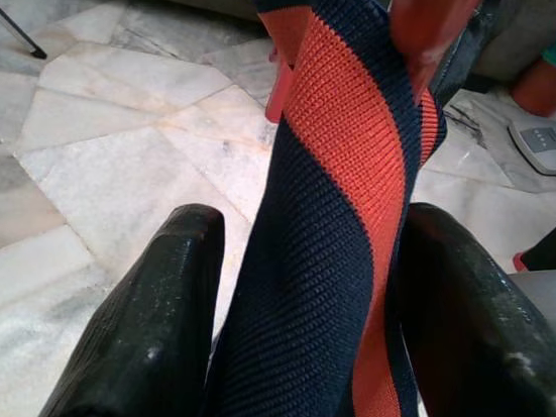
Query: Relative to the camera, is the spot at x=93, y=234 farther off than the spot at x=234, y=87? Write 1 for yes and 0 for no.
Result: 0
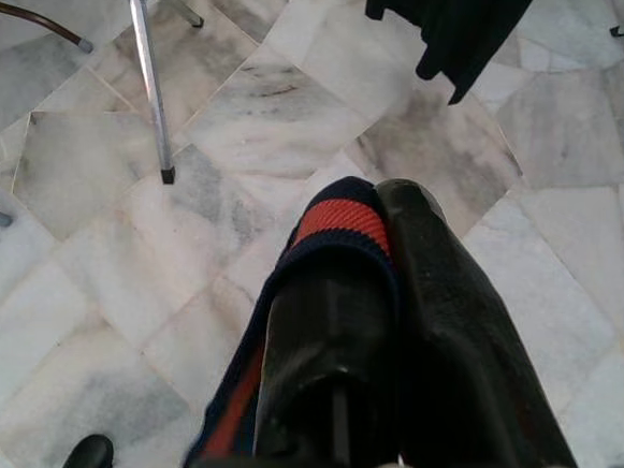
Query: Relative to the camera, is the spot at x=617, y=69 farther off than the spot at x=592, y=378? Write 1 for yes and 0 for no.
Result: 1
